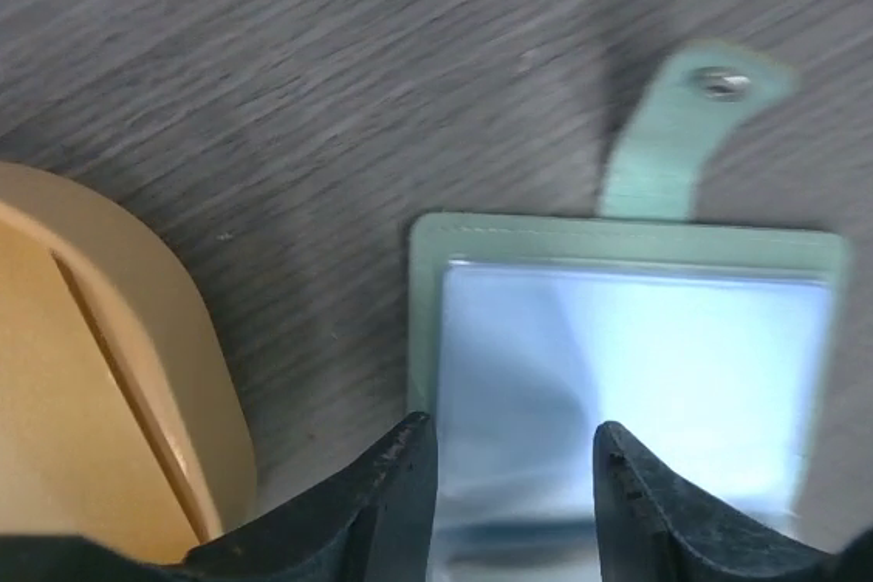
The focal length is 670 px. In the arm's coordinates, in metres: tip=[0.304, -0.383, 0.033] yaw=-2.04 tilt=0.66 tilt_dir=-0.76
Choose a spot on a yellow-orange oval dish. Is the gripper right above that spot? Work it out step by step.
Yellow-orange oval dish: pixel (37, 378)
Where the gripper would land: (507, 423)
Error right in the image: about -0.094 m
Error up in the image: about 0.016 m
Image right, in the arm's axes = (cos(yaw), sin(yaw)) = (cos(-2.04), sin(-2.04)) = (-0.452, -0.892)
Image up, in the arm's axes = (-sin(yaw), cos(yaw)) = (0.892, -0.452)
Move = error right * image right + error up * image up = -0.094 * (-0.452, -0.892) + 0.016 * (0.892, -0.452) = (0.057, 0.077) m
Target = tip + move = (0.304, -0.383) + (0.057, 0.077) = (0.361, -0.306) m
Distance to move = sqrt(0.057^2 + 0.077^2) = 0.096 m
Lined up (within 0.02 m)? 0.096 >= 0.02, so no
